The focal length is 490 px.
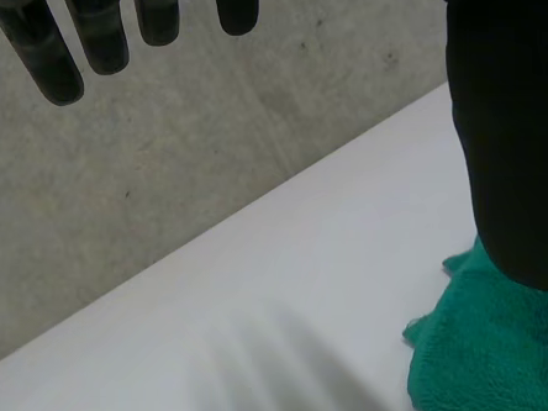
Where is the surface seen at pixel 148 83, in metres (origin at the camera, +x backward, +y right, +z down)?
(-0.620, -0.162, -0.158)

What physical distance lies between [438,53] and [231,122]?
0.34m

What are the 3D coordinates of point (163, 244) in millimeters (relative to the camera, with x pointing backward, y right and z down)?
(-663, -153, 55)

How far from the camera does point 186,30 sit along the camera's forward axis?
622 mm

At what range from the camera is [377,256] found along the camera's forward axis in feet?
1.29

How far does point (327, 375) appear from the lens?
0.969 ft

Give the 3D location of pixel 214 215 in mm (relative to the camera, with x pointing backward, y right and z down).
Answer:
(-678, -84, 14)

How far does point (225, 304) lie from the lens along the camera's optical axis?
17.64 inches

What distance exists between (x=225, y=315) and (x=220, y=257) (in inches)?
5.43

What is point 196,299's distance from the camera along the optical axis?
49.1 centimetres

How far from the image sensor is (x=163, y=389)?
0.37 m

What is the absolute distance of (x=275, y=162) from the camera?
0.69 metres

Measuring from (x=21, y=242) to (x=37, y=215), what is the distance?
0.04m

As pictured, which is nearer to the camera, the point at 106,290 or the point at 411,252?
the point at 411,252

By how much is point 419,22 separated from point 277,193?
1.081 ft

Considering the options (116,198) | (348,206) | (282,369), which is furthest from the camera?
(116,198)

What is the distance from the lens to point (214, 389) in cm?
33.9

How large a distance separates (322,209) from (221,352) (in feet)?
0.71

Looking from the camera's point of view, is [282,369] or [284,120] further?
[284,120]

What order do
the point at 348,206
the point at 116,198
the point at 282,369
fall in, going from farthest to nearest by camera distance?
1. the point at 116,198
2. the point at 348,206
3. the point at 282,369

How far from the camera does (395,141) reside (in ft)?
2.03

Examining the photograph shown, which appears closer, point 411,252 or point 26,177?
point 411,252

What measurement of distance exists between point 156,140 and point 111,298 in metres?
0.21
